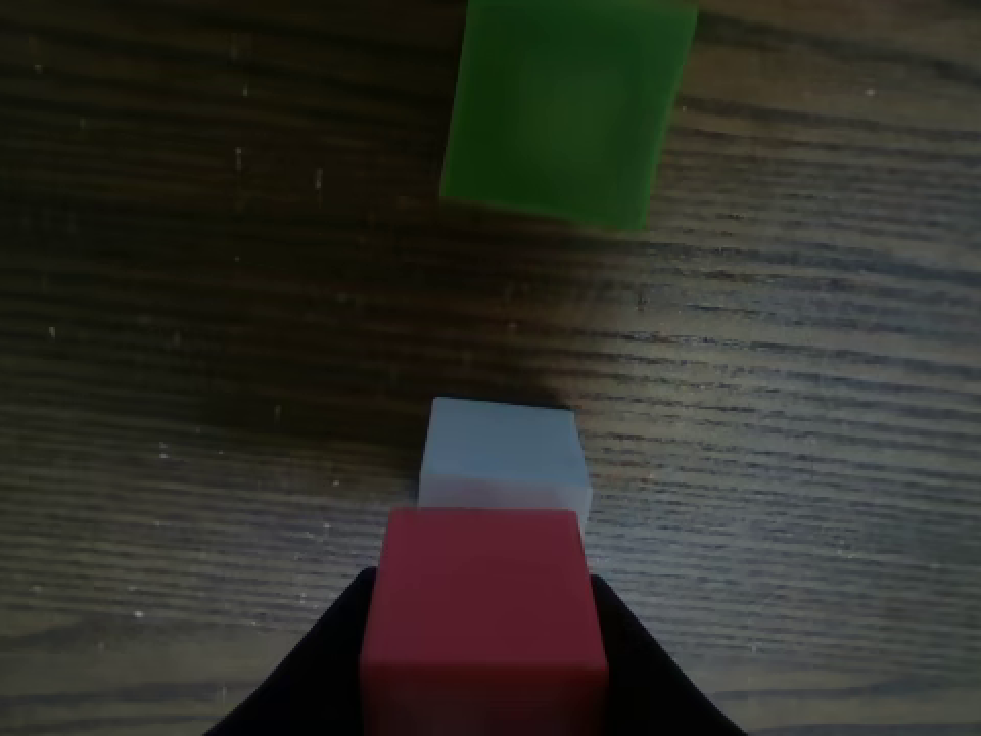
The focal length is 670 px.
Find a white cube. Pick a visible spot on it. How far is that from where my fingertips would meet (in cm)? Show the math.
Where the fingertips would meet: at (473, 614), depth ≈ 9.6 cm
White cube: at (503, 454), depth ≈ 10.5 cm
Forward = object depth − fingertip depth = 10.5 − 9.6 = 0.9 cm
Right of the fingertips ≈ 0.5 cm
Down from the fingertips ≈ -2.2 cm
Straight-line distance = √(forward² + right² + down²) = √(0.9² + 0.5² + (-2.2)²) = 2.4 cm
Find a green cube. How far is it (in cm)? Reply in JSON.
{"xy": [563, 103], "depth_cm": 7.5}
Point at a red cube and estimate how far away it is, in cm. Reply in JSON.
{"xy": [485, 610], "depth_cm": 7.6}
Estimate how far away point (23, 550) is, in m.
0.135
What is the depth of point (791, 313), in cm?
11.3
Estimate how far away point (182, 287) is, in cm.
11.3
